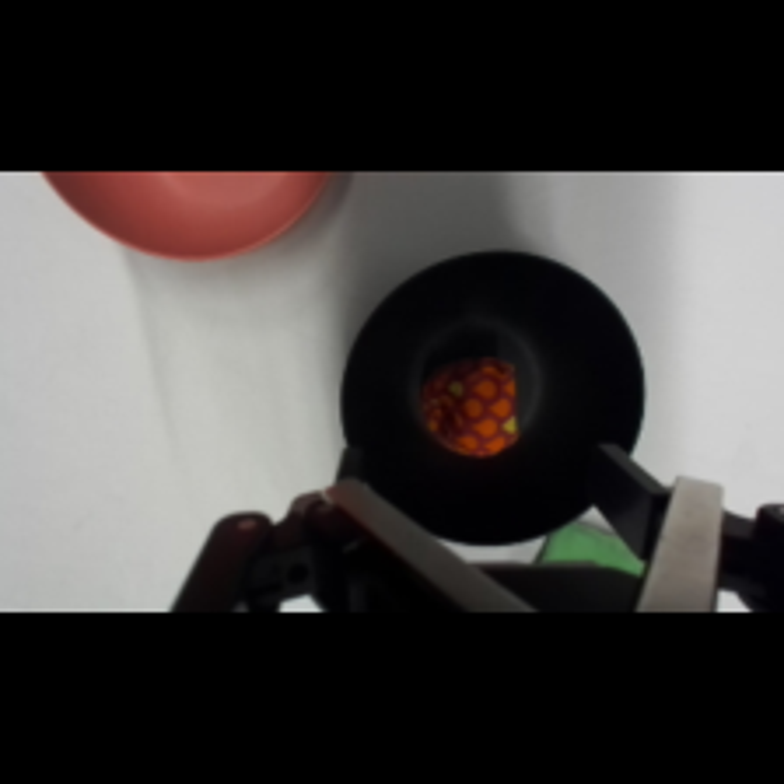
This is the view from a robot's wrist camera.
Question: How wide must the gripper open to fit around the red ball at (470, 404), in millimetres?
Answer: Roughly 63 mm.

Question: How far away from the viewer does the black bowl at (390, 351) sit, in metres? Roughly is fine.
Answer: Roughly 0.28 m.

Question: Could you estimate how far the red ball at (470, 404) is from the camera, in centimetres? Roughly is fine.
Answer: Roughly 28 cm.

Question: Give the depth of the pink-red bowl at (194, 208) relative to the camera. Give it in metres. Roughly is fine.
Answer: Roughly 0.28 m.

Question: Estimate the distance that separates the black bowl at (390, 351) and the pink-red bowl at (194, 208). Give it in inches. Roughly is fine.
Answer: Roughly 6 in.

